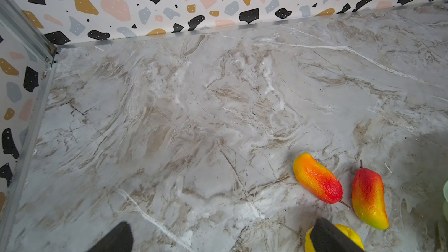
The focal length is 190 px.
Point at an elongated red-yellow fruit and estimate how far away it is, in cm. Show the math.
Pixel: (314, 176)
Edge pixels: (309, 190), (327, 168)
Apparent size = √((327 − 309)² + (190 − 168)²) = 28 px
Real size ≈ 4.2 cm
Depth = focal length × real size ÷ apparent size = 190 × 4.2 ÷ 28 = 28.5 cm
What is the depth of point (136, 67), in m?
0.424
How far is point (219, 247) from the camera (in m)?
0.270
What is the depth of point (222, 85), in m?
0.405
